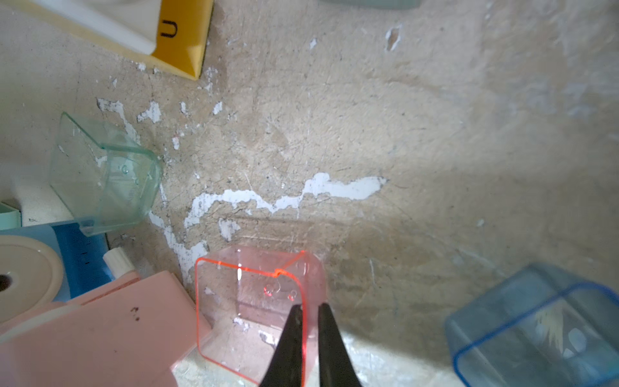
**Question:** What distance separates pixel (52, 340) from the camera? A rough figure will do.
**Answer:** About 9 cm.

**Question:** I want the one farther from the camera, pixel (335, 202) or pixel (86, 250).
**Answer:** Pixel (86, 250).

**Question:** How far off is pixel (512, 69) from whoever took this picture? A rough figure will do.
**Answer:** About 9 cm.

